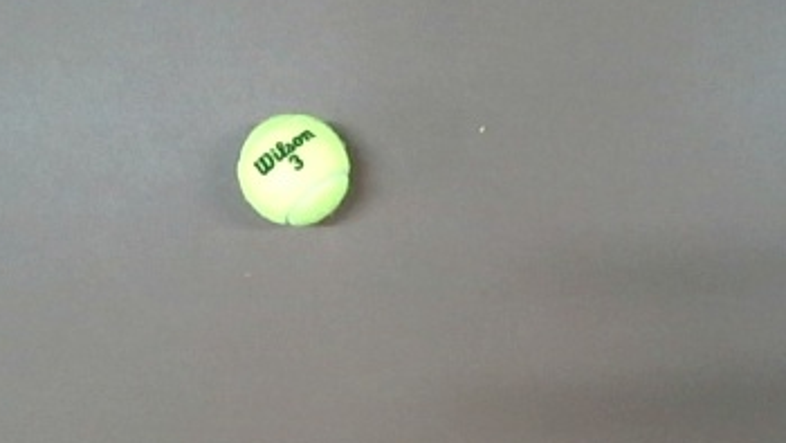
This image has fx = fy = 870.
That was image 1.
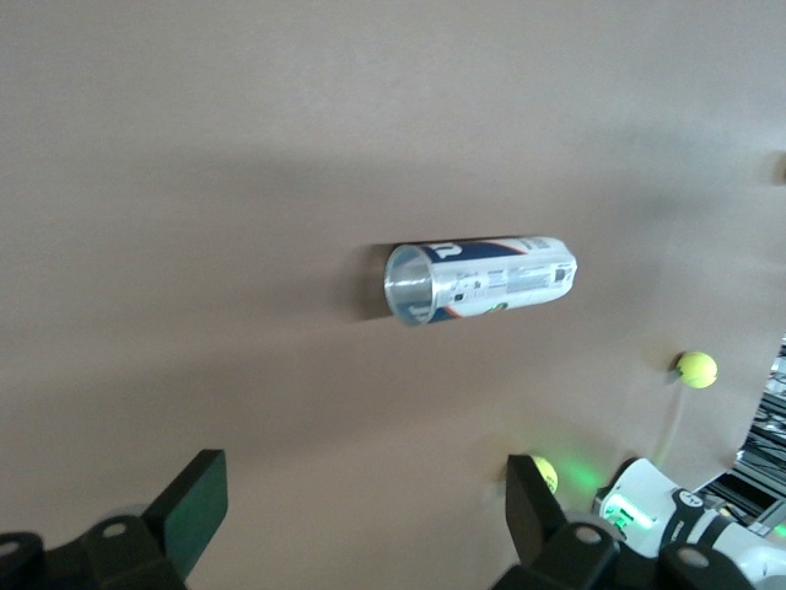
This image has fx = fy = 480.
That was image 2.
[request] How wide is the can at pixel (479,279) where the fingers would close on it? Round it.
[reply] About 0.07m.
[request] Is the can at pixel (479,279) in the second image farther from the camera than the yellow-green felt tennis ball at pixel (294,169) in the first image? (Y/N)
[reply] N.
